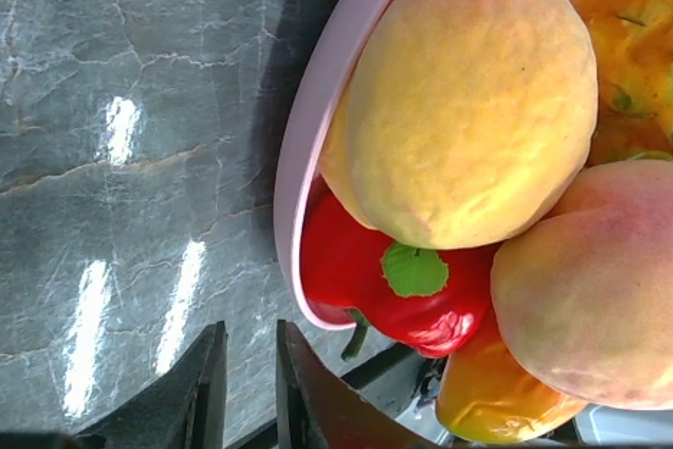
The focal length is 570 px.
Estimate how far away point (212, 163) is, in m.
0.174
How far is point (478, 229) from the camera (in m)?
0.146
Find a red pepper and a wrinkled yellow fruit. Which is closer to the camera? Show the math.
Red pepper: at (341, 251), depth ≈ 19.8 cm
Wrinkled yellow fruit: at (472, 117), depth ≈ 13.2 cm
Compare the depths: 13.2 < 19.8
Closer to the camera: wrinkled yellow fruit
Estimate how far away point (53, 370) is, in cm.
17.4
